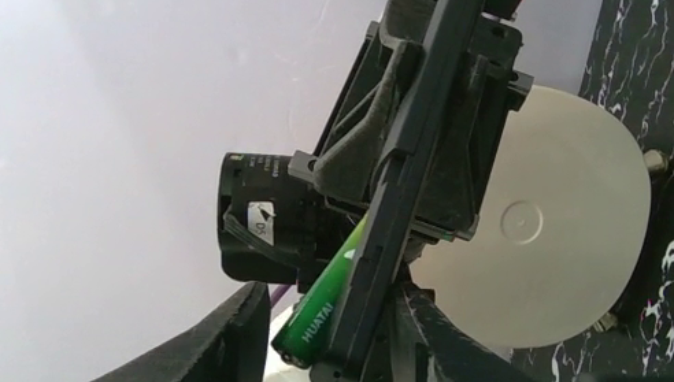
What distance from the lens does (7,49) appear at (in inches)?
27.23

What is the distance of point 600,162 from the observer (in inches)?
19.47

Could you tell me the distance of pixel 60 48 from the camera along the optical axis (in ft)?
2.285

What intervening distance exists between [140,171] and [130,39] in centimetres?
15.3

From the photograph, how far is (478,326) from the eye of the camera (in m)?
0.507

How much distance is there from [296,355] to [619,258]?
456 mm

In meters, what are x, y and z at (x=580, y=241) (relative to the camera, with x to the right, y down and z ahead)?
(0.209, 0.044, 0.502)

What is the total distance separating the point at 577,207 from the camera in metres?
0.497

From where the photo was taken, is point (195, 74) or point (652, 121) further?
point (195, 74)

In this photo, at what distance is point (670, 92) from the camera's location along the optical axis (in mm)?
548

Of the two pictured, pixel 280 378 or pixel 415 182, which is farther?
pixel 280 378

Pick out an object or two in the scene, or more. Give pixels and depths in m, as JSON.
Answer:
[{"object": "remote control", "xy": [419, 151], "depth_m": 0.145}, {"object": "green battery", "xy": [323, 301], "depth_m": 0.134}]

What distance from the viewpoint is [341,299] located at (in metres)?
0.131

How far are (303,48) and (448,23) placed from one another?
57.1 centimetres

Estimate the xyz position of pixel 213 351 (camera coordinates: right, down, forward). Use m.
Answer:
(-0.020, 0.026, 0.096)

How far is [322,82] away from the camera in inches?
28.54

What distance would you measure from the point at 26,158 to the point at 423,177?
68.2 centimetres
